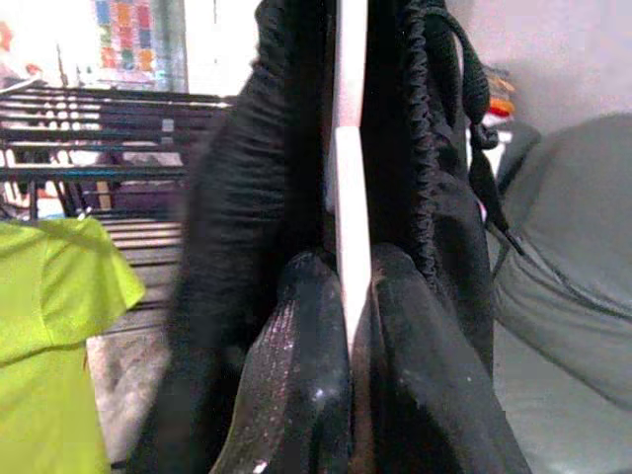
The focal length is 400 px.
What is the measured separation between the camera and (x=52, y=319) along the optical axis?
534 mm

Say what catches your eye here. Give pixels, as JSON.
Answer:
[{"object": "hanger", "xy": [350, 197]}]

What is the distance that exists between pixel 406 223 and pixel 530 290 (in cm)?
93.1

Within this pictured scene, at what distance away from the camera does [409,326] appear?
0.063m

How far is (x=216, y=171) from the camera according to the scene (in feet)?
0.308

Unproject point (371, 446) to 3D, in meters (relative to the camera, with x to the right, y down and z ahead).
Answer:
(0.009, 0.036, 0.066)

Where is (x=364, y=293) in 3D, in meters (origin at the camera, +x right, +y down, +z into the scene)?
(0.009, 0.011, 0.075)

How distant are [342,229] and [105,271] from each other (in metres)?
0.614

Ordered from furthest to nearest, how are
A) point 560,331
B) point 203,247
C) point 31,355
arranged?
point 560,331 > point 31,355 > point 203,247

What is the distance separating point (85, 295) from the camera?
1.886 feet

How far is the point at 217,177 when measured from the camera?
0.094 meters

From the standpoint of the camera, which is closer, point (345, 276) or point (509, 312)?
point (345, 276)

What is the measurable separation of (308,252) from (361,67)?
0.042 metres

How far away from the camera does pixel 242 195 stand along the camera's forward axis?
9.5cm

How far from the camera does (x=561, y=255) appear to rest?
86.8 centimetres

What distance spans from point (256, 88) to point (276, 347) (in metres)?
0.062

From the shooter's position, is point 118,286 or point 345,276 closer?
point 345,276

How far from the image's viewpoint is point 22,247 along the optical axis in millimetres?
496
